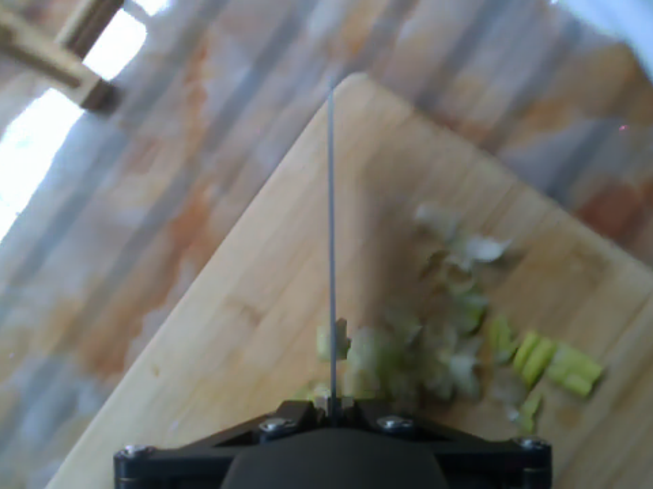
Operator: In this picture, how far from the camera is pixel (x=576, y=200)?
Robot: around 30.3 cm
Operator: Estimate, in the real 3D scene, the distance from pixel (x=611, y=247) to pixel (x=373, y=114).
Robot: around 12.9 cm
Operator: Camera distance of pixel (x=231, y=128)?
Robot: around 32.0 cm
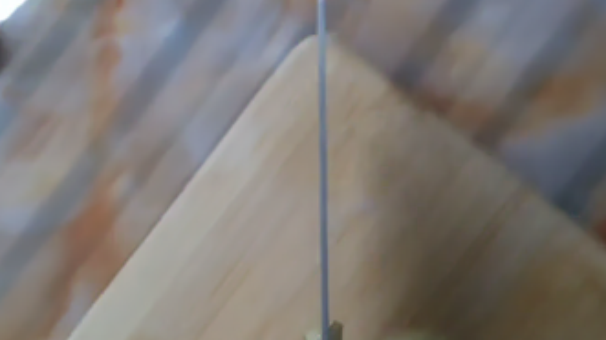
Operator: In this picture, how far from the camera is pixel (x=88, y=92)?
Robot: around 33.2 cm
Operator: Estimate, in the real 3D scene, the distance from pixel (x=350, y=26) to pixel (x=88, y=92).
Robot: around 10.6 cm
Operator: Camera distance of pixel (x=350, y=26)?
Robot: around 32.3 cm
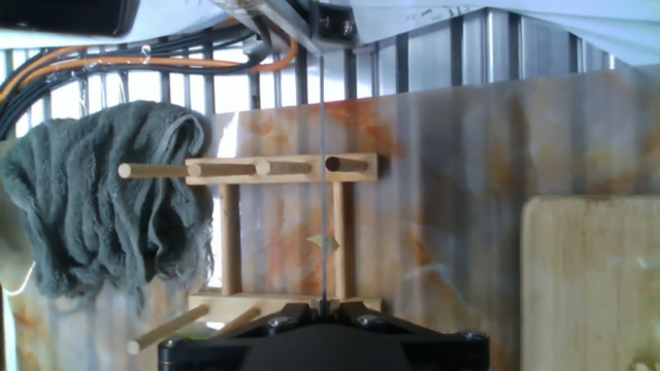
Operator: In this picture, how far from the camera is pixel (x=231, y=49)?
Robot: around 37.6 cm
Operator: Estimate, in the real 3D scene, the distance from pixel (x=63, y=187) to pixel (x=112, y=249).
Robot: around 6.2 cm
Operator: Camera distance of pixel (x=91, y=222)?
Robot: around 36.6 cm
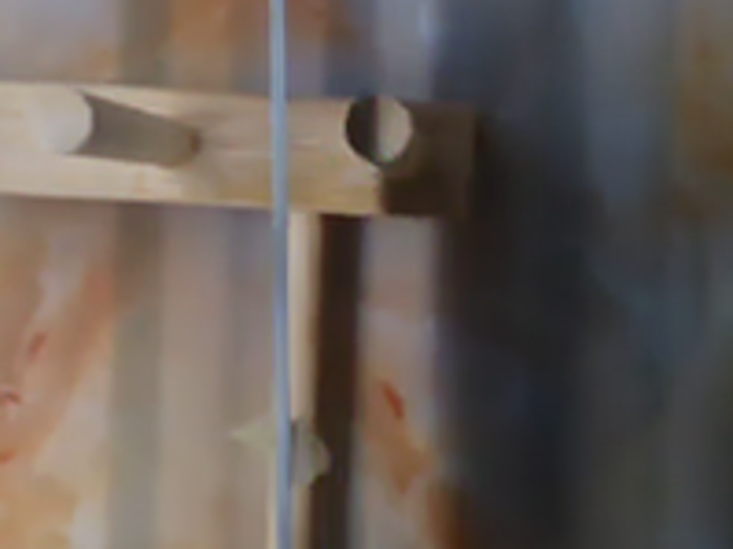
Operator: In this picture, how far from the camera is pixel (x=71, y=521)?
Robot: around 32.0 cm
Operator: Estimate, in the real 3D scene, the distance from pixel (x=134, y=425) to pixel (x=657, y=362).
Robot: around 10.0 cm
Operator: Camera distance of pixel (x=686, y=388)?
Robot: around 31.2 cm
